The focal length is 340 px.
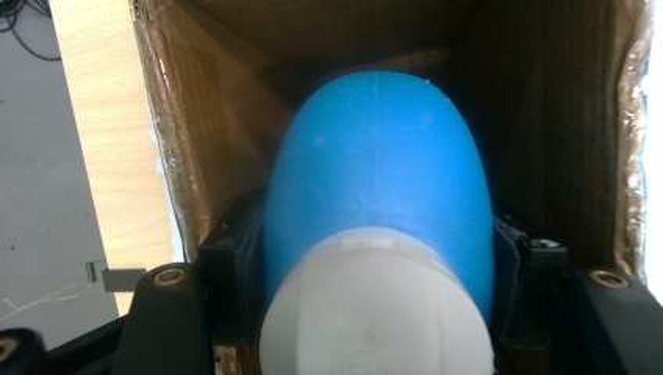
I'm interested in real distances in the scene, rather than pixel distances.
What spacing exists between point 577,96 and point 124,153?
0.31 metres

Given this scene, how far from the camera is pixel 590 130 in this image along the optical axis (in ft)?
0.25

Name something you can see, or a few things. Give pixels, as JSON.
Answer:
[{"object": "bottle", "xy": [379, 188]}]

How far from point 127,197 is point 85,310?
1.10 metres

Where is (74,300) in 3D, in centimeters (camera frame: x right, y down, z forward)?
(-84.4, 37.0, 110.3)

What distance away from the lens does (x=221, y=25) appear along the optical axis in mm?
106

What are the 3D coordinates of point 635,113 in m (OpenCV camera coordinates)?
(0.058, -0.014, 0.065)

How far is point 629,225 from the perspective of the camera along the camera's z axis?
60mm

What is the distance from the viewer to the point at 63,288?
1.10m

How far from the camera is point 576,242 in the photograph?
0.07 m

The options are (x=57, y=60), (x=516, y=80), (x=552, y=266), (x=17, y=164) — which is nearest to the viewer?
(x=552, y=266)

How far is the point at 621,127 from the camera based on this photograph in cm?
6.6

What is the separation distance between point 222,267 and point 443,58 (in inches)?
7.59

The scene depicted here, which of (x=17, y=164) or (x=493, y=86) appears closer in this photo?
(x=493, y=86)

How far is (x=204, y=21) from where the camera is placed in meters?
0.10

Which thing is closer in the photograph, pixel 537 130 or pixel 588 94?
pixel 588 94

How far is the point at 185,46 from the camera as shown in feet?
0.29

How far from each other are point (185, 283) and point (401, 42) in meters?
0.16
